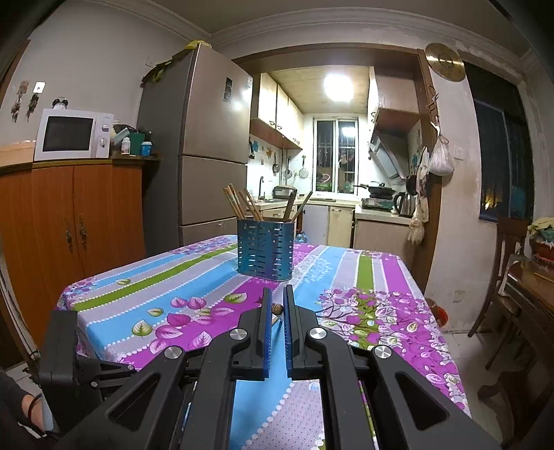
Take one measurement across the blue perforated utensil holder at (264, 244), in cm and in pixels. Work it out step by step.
Real size: about 13.6 cm
Edge pixels: (237, 247), (292, 250)
Size in pixels = sqrt((292 - 237)^2 + (250 - 247)^2) = 55 px
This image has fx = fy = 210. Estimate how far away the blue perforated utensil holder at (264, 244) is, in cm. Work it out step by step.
Depth = focal length * real size / size in pixels = 210 * 13.6 / 55 = 51.9 cm
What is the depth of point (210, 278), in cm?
48.6
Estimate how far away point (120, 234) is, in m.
0.868
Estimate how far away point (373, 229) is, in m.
1.511
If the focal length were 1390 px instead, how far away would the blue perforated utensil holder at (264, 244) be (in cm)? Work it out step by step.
Depth = focal length * real size / size in pixels = 1390 * 13.6 / 55 = 343.7 cm
